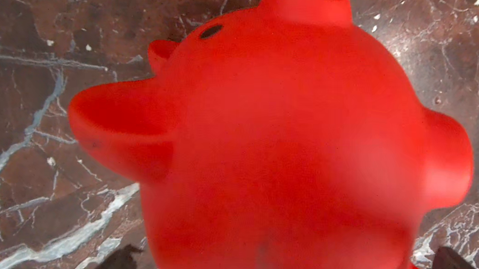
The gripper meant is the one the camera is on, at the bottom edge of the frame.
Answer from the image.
### How close are the fingertips to the red piggy bank, distance-wise?
[a] 14 millimeters [b] 25 millimeters [c] 8 millimeters [d] 43 millimeters
d

